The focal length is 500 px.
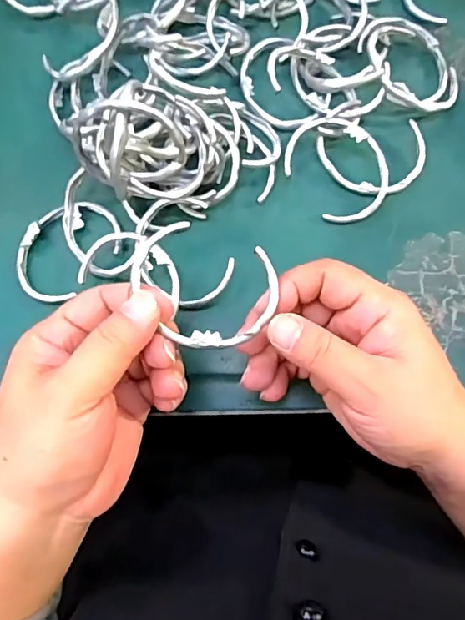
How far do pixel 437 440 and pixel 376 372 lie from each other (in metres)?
0.044

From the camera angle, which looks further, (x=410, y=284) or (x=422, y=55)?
(x=422, y=55)

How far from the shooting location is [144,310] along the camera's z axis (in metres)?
0.222

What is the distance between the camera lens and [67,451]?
0.675ft

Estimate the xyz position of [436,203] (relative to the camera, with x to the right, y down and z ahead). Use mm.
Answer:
(127, -66, 301)

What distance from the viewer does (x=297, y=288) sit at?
0.238m

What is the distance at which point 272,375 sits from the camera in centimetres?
25.5

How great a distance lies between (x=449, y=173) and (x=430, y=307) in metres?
0.089

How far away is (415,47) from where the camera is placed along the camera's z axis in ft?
1.075

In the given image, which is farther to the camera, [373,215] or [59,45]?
[59,45]

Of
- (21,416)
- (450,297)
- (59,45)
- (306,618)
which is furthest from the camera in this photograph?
(59,45)

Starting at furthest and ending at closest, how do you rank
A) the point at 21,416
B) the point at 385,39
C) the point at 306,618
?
1. the point at 385,39
2. the point at 21,416
3. the point at 306,618

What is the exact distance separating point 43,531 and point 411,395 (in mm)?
167

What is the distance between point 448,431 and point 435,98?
0.216 metres

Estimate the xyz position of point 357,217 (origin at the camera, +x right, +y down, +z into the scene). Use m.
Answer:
(0.077, -0.057, 0.302)

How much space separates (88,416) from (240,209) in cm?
16.1

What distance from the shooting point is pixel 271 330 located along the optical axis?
0.762 ft

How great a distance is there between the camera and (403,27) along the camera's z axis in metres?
0.318

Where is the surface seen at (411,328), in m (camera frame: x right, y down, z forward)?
(0.081, 0.008, 0.222)

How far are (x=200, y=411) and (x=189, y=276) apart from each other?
8.0 cm

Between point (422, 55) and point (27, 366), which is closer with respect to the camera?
point (27, 366)

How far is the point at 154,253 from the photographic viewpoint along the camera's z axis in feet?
0.963

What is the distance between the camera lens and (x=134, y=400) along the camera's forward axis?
261 mm
